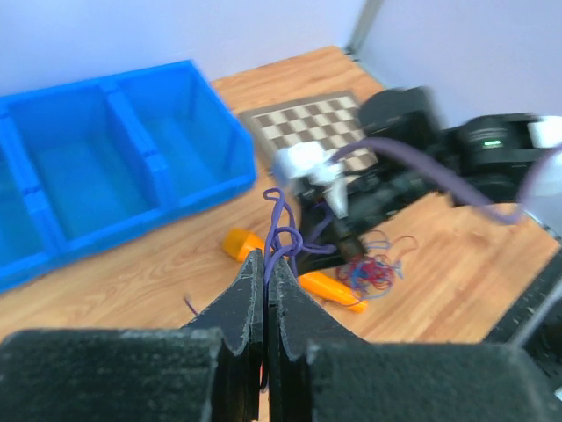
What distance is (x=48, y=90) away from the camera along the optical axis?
54.2cm

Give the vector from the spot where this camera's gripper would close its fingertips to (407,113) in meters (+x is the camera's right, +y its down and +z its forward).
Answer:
(0.116, -0.103, 0.185)

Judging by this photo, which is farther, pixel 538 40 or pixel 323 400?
pixel 538 40

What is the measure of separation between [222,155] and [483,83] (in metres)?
0.611

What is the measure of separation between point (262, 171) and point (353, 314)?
11.74 inches

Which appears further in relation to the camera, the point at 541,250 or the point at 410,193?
the point at 541,250

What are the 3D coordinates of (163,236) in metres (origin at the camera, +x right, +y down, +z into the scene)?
(-0.181, 0.040, 0.580)

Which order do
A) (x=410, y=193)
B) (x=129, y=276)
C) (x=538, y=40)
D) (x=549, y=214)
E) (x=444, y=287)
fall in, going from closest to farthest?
1. (x=410, y=193)
2. (x=129, y=276)
3. (x=444, y=287)
4. (x=538, y=40)
5. (x=549, y=214)

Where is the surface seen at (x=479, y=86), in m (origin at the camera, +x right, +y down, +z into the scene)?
(0.444, -0.278, 0.859)

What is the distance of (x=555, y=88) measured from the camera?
756 mm

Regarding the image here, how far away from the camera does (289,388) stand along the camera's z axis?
1.97 inches

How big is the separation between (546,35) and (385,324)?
0.630 m

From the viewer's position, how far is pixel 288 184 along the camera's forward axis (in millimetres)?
344

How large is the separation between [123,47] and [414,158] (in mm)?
514

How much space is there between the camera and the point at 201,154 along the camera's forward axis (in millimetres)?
685

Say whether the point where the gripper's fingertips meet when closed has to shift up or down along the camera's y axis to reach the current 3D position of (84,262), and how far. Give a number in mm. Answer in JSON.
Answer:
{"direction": "down", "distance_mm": 54}

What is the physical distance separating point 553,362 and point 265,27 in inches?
31.74

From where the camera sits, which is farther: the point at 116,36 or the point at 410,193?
the point at 116,36

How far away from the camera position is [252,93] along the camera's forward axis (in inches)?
32.24

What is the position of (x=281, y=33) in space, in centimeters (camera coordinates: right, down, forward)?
(0.0, -39.2, 84.2)

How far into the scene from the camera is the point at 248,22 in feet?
2.480

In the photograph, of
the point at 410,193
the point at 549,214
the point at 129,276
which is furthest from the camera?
the point at 549,214

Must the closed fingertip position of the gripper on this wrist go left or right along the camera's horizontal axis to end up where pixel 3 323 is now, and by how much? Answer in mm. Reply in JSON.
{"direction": "left", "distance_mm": 343}

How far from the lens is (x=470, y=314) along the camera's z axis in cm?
63.9

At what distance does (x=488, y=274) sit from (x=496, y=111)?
38.7 cm

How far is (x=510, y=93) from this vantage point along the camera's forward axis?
81.8cm

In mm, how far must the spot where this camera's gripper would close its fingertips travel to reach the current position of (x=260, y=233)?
480
